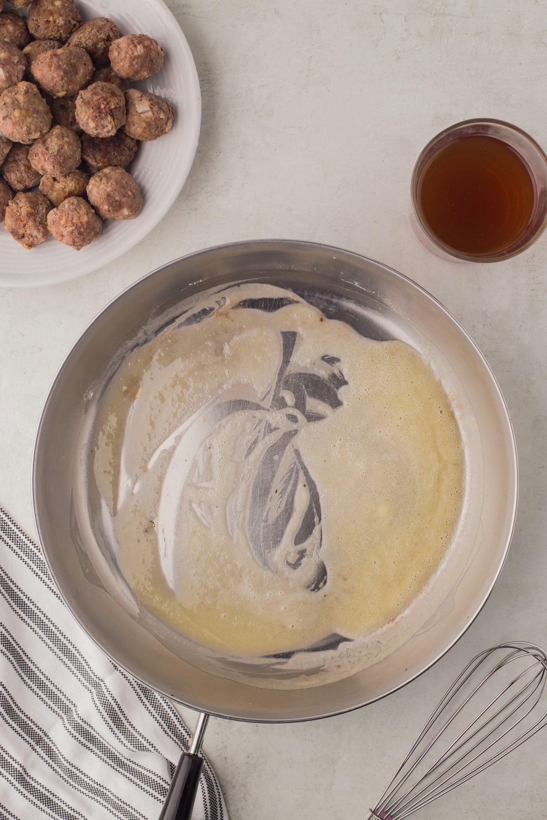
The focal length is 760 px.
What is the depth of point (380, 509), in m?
0.52
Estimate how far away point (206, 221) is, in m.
0.52
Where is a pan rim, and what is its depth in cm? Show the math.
Pixel: (287, 245)
Edge pixels: (257, 721), (303, 242)
Apparent span = sqrt((303 - 257)^2 + (721 - 242)^2) = 481 px
Actual span: about 30.0 cm
Depth = focal length * actual span / apparent span = 760 * 30.0 / 481 = 47.4 cm
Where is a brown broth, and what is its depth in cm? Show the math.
Pixel: (477, 195)
Edge pixels: (466, 135), (488, 254)
Apparent span = sqrt((488 - 466)^2 + (254 - 135)^2) = 121 px
Actual span: about 7.8 cm
Depth = focal length * actual span / apparent span = 760 * 7.8 / 121 = 49.0 cm
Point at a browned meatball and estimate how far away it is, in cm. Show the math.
Pixel: (62, 70)
Edge pixels: (33, 75), (92, 65)
Apparent span = sqrt((92 - 33)^2 + (75 - 65)^2) = 60 px
Actual span: about 3.7 cm
Depth = focal length * actual span / apparent span = 760 * 3.7 / 60 = 46.9 cm
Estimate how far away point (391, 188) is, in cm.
52.0
